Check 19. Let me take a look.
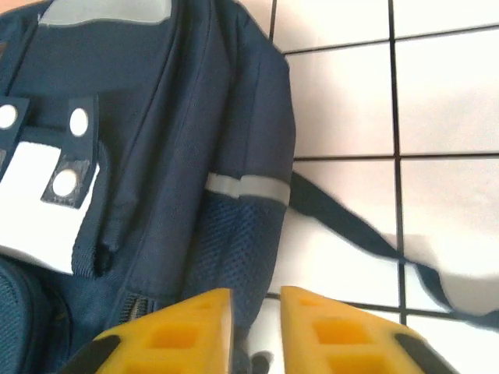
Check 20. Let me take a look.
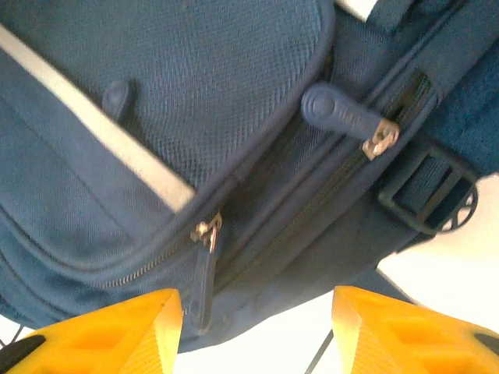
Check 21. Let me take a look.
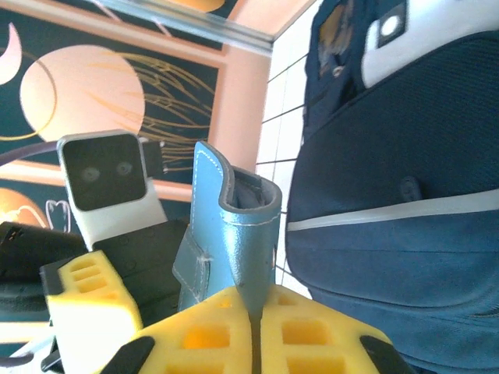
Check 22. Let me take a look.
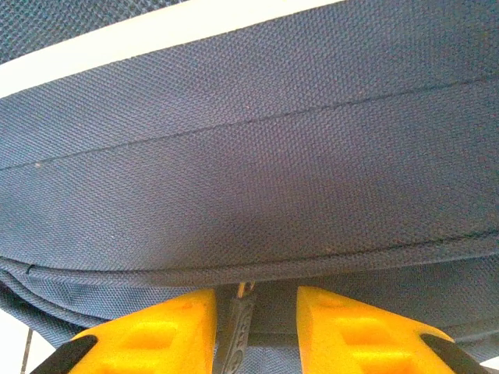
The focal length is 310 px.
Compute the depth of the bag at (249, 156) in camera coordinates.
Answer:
8.0 centimeters
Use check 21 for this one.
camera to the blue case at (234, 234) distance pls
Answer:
7.2 centimeters
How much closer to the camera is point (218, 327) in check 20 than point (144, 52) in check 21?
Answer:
57.4 centimeters
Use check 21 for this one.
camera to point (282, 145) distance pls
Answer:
62.5 centimeters
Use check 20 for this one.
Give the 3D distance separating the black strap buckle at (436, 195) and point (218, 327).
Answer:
11.9 centimeters
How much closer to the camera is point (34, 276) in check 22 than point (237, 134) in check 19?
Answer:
7.4 centimeters
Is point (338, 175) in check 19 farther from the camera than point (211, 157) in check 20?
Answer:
yes
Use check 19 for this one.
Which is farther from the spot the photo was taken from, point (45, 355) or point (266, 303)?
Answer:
point (266, 303)
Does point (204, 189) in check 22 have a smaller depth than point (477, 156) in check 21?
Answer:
yes
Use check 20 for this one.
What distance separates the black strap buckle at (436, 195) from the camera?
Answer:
13.7 centimeters
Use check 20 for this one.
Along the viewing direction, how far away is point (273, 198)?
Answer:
12.1 centimeters
